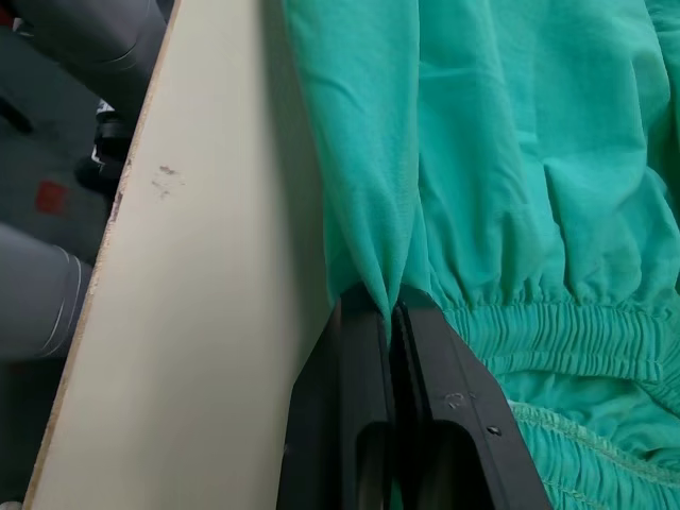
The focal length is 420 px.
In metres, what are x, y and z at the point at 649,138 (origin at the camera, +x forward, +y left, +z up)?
(0.145, -0.110, 0.041)

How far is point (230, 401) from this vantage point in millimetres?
100

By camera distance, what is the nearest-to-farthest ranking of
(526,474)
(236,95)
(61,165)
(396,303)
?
(526,474) → (396,303) → (236,95) → (61,165)

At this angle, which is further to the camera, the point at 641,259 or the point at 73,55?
the point at 73,55

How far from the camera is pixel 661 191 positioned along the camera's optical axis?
0.426 feet

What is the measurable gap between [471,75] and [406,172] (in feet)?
0.14

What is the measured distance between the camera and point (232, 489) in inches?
3.82

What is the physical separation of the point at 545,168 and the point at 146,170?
113mm

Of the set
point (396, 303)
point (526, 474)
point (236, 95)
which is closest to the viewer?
point (526, 474)

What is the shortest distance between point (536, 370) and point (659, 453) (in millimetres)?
42

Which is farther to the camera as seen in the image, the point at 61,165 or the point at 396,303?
the point at 61,165

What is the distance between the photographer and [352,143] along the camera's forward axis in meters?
0.09

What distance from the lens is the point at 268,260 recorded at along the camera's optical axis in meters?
0.11

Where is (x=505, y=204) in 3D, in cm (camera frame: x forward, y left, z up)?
(10.8, -4.4, 1.3)

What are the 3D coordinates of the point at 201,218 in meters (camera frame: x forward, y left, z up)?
(0.108, 0.034, 0.009)

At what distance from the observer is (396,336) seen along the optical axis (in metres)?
0.08

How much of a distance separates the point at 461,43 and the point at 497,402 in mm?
96

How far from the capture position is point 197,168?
0.11 metres

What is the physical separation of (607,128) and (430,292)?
8.4cm

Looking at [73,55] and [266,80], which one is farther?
[73,55]

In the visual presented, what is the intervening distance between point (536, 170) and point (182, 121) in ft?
0.33

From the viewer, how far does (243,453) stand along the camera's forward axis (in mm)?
100

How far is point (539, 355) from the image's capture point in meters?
0.11
